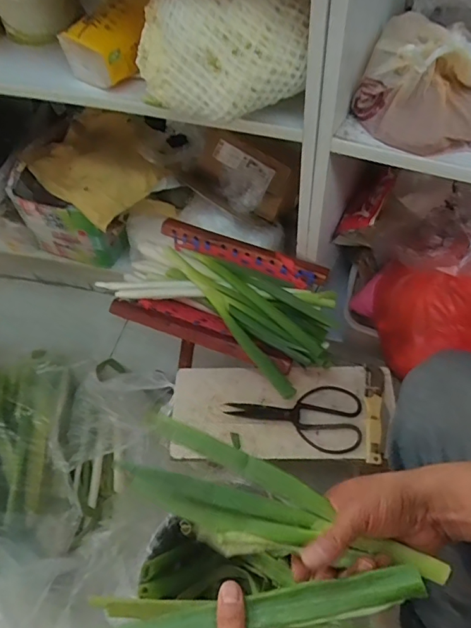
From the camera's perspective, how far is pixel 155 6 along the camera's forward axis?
21.33 inches

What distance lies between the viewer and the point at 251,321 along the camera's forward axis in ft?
2.344

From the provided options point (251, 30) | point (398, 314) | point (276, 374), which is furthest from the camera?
point (398, 314)

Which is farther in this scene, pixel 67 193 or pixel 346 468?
pixel 67 193

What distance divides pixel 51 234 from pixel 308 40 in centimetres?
70.3

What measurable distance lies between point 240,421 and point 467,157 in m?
0.476

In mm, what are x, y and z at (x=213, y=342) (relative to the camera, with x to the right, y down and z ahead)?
(-35, 44, 740)

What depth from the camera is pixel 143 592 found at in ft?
1.987

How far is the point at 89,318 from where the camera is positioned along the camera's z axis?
1.187 meters

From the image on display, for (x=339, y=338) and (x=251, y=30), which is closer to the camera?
(x=251, y=30)

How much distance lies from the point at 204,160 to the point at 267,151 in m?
0.138

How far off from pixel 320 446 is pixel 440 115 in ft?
1.550

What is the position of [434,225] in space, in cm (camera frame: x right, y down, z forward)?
(29.0, -12.9, 69.1)

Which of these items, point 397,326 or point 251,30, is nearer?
point 251,30

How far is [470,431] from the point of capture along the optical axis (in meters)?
0.443

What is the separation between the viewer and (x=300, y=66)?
0.525m

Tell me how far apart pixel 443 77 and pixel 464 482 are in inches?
16.86

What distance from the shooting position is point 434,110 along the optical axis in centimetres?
54.1

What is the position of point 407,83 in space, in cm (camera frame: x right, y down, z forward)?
(19.4, -25.9, 53.4)

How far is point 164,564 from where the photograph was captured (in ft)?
2.060

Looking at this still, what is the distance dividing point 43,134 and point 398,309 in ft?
2.897

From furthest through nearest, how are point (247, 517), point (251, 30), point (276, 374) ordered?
point (276, 374) → point (251, 30) → point (247, 517)

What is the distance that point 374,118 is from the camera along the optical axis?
1.850 ft
